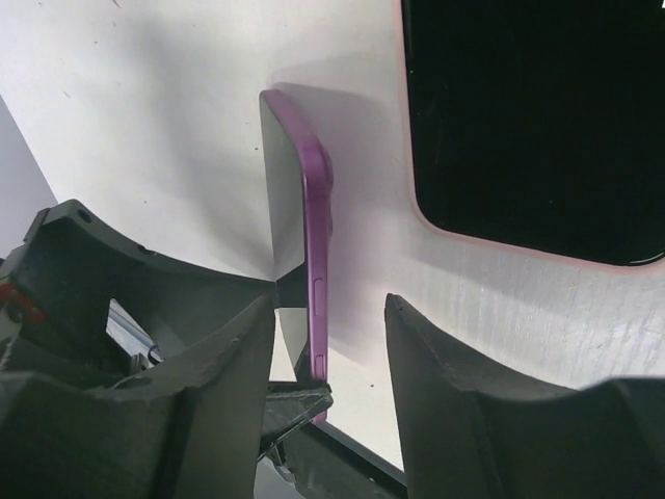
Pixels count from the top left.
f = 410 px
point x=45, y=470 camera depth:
3.6cm
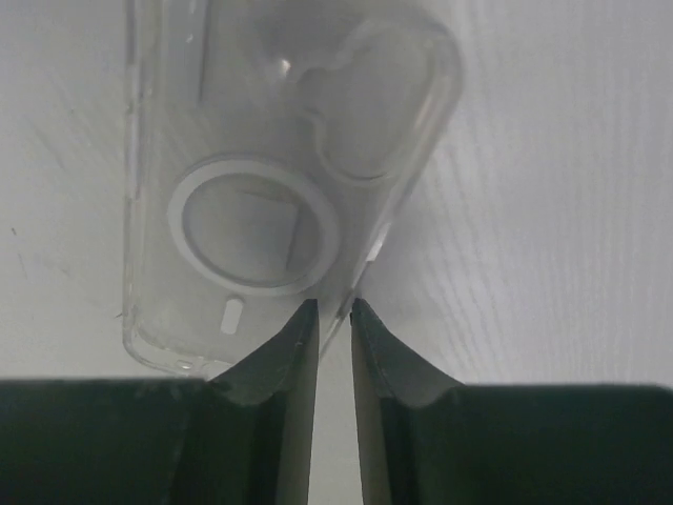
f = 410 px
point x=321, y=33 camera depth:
10.0cm
